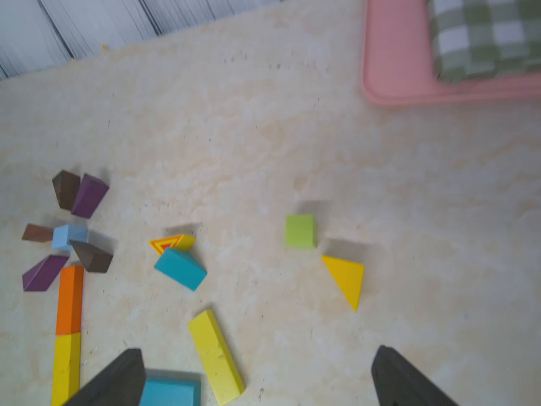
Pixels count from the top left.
Which is nearer to the camera, would you say: the surface at <241, 108> or the surface at <371, 360>? -> The surface at <371, 360>
camera to the green cube at <300, 230> distance pls -> Roughly 24.8 centimeters
Need depth of the surface at <165, 41> from the camera. -> Roughly 43.7 centimeters
